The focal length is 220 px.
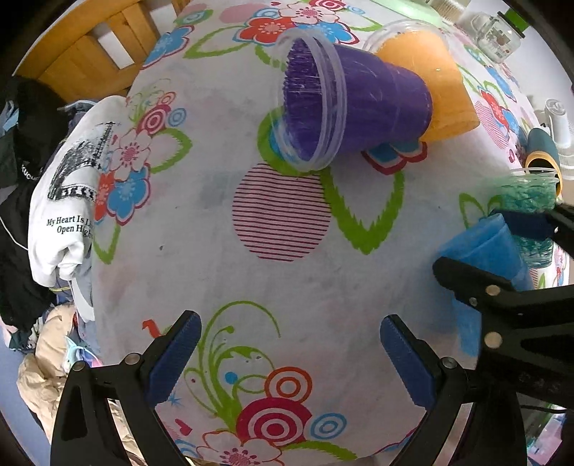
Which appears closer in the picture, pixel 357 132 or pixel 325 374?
pixel 357 132

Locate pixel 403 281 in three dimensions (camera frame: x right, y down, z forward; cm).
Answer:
(7.3, 2.0, 12.7)

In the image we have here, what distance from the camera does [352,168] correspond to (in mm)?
129

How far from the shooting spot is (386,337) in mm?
103

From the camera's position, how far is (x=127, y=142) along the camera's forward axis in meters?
0.123

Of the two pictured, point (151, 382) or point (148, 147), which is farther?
point (148, 147)

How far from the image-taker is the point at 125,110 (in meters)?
0.124

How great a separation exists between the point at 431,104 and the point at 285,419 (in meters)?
0.219

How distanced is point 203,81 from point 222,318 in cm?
17.8

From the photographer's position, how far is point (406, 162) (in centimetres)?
13.1

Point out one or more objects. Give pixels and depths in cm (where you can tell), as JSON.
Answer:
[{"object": "purple cup", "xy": [352, 107], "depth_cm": 7.0}, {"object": "floral tablecloth", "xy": [287, 280], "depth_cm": 12.4}, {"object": "orange cup", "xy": [441, 85]}, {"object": "green cup", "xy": [530, 200]}, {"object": "wooden chair", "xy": [89, 50]}, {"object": "jar", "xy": [496, 32]}]

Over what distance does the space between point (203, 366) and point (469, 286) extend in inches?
6.22

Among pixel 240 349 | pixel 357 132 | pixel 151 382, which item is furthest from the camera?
pixel 240 349

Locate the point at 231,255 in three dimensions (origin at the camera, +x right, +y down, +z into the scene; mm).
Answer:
(-33, 3, 123)

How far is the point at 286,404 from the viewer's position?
0.119 m

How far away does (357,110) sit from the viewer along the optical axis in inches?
2.84

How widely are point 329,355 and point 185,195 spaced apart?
13.3cm

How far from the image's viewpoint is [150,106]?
12.5 centimetres
